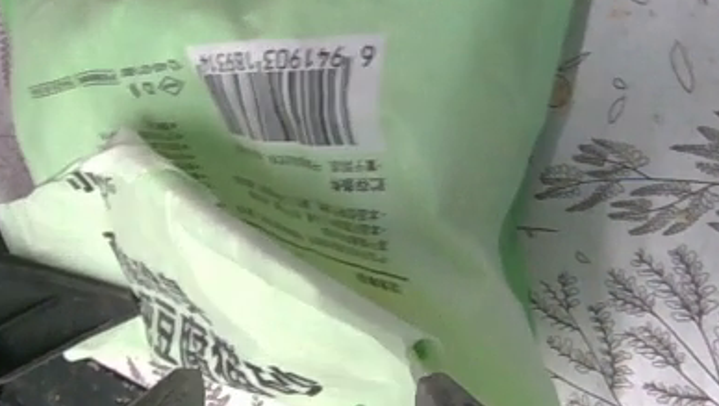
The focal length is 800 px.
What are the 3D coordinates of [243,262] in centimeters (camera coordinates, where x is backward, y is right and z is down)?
(-22.6, -3.3, 1.7)

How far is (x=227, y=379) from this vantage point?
0.933ft

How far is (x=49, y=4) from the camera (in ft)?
0.991

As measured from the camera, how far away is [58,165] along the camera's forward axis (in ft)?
1.072

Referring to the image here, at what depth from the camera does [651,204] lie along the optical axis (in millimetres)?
222

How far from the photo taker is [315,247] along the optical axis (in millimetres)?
229

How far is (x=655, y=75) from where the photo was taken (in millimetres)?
217

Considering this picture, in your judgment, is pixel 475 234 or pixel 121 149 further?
pixel 121 149

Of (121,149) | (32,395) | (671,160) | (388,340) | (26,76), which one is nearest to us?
(388,340)

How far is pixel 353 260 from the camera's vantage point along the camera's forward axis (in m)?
0.220

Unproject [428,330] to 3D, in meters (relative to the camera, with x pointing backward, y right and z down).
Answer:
(-0.204, 0.017, 0.033)

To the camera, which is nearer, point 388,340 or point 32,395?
point 388,340

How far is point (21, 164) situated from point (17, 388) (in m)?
0.147

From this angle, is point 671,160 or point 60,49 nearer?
point 671,160

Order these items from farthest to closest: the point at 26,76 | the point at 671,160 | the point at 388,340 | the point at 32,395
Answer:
the point at 32,395, the point at 26,76, the point at 671,160, the point at 388,340

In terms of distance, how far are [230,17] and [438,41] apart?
0.217 ft

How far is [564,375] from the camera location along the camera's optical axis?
24.7 centimetres

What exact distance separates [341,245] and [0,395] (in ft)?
1.186

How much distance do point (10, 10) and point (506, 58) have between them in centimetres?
22.7

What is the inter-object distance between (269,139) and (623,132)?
9.8 cm

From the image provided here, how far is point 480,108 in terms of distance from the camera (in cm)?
20.5

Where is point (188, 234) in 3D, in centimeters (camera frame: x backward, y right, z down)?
(-24.6, -5.3, 1.0)
